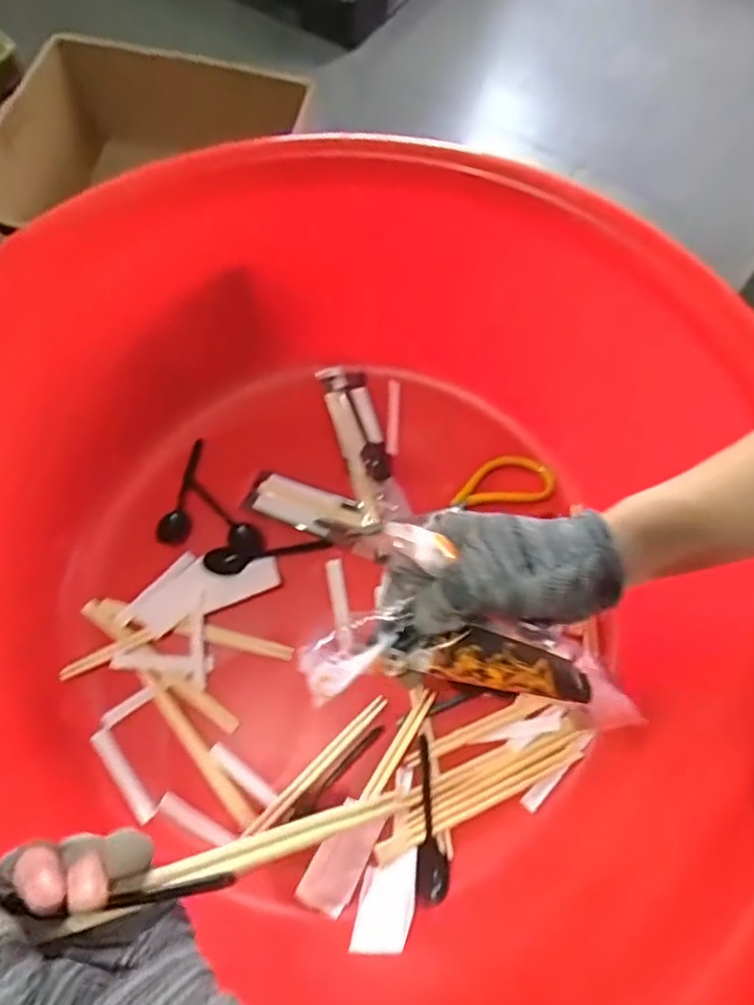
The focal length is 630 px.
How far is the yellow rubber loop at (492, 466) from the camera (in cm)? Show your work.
Opposite edges: (451, 499), (555, 491)
True span across the view ~ 10.5 cm
Span in pixels = sqrt((555 - 451)**2 + (499 - 491)**2) = 104 px
Depth = focal length * true span / span in pixels = 630 * 10.5 / 104 = 63.6 cm
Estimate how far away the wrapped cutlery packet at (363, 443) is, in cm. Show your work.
Opposite edges: (336, 367), (389, 520)
True span across the view ~ 17.2 cm
Span in pixels = sqrt((389 - 336)**2 + (520 - 367)**2) = 162 px
Depth = focal length * true span / span in pixels = 630 * 17.2 / 162 = 66.9 cm
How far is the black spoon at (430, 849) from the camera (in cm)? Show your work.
Opposite edges: (427, 737), (423, 905)
True span across the view ~ 14.0 cm
Span in pixels = sqrt((427 - 423)**2 + (905 - 737)**2) = 168 px
Depth = focal length * true span / span in pixels = 630 * 14.0 / 168 = 52.5 cm
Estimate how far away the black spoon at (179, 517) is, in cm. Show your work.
Opposite edges: (203, 441), (157, 542)
True span across the view ~ 11.7 cm
Span in pixels = sqrt((203 - 157)**2 + (542 - 441)**2) = 111 px
Depth = focal length * true span / span in pixels = 630 * 11.7 / 111 = 66.4 cm
